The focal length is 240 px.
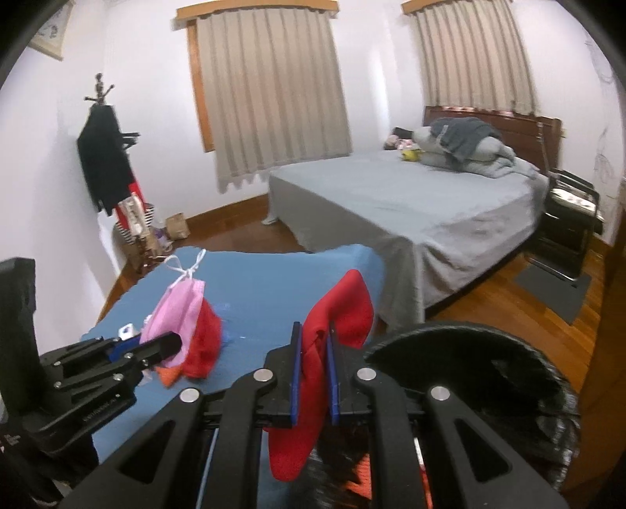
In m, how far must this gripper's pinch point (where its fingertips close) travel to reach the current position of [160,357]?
0.112

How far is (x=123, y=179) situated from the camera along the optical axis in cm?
110.9

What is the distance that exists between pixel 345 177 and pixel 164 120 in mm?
1981

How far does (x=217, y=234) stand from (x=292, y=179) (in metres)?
1.048

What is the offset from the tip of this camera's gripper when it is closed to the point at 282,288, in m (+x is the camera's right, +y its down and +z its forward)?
(-0.060, 0.005, 0.326)

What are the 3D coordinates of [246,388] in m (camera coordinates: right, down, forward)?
(-0.022, 0.041, 0.071)

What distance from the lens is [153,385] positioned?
279 mm

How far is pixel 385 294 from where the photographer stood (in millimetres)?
839

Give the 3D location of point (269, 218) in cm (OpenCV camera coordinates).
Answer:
(-41.3, -45.2, 221.0)

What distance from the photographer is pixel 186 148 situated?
6.572 ft

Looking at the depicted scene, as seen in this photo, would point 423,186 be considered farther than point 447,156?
No

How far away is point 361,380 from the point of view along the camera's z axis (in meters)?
0.074

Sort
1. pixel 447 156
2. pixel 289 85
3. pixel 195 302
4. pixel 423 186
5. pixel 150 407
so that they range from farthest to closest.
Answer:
pixel 289 85, pixel 447 156, pixel 423 186, pixel 150 407, pixel 195 302

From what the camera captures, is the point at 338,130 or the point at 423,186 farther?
the point at 338,130

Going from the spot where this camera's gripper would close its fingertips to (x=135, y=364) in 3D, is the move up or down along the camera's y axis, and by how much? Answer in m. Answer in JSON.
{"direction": "down", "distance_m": 0.026}

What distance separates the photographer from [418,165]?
158.5 centimetres

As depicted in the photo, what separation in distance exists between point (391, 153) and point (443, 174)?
105.7cm

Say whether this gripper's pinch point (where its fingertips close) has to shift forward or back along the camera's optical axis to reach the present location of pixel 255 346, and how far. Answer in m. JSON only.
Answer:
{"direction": "forward", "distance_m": 0.211}

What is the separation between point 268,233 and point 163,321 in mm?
1916

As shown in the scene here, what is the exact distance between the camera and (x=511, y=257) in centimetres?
118.6

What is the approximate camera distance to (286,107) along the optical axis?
7.079 feet

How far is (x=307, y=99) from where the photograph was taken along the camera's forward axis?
2.191m

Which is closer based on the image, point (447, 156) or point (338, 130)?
point (447, 156)

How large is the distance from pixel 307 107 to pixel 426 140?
1.420 m

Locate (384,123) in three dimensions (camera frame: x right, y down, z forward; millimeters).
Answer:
(964, -1939, 2761)

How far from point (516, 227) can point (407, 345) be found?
1286 mm

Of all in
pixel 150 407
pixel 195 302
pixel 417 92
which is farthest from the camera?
pixel 417 92
